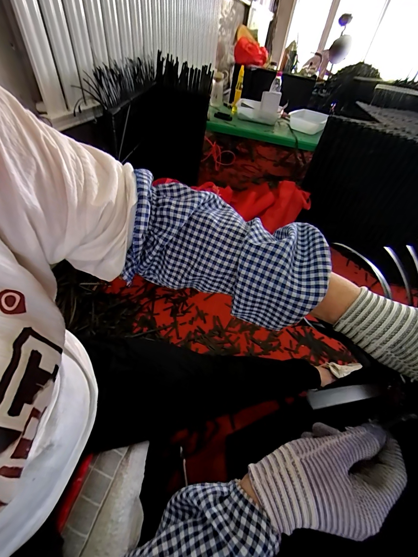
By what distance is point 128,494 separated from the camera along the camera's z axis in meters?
0.400

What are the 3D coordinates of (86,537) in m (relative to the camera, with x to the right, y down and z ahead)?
(-0.180, 0.382, 0.348)

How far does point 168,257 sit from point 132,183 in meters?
0.083

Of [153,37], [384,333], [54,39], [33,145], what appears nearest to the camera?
[33,145]

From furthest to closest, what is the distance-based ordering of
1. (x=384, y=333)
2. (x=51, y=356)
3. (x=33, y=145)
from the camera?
(x=51, y=356)
(x=384, y=333)
(x=33, y=145)

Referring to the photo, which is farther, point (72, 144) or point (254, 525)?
point (72, 144)

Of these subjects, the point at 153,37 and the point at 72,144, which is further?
the point at 153,37

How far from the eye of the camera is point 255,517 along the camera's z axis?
7.32 inches

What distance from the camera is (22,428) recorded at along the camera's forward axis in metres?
0.199

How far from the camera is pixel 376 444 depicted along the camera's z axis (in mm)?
217

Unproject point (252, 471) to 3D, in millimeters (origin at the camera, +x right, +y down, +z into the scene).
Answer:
(39, 174, 214)

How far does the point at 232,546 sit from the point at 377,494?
123mm

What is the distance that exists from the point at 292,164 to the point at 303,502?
2.379 meters

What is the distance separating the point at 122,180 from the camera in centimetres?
22.8

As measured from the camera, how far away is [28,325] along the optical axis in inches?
8.53

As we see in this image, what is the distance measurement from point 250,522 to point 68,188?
0.985ft

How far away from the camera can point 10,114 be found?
16.8cm

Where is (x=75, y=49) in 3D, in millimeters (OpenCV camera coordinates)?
(-439, -755, 779)

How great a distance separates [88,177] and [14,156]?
4.9cm

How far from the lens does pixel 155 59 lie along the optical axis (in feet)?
3.715

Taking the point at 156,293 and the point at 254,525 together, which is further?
the point at 156,293

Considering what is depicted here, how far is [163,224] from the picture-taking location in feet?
0.816

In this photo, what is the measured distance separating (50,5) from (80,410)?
1.078 meters
